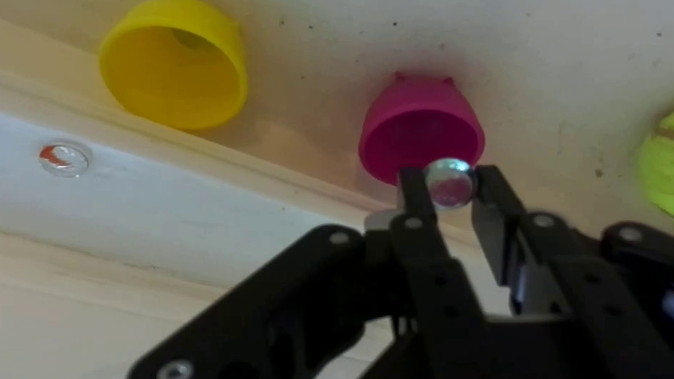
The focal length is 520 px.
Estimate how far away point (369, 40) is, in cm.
24.3
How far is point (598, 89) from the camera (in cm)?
26.5
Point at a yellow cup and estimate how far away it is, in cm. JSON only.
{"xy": [170, 51], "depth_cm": 23.1}
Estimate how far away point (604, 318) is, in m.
0.087
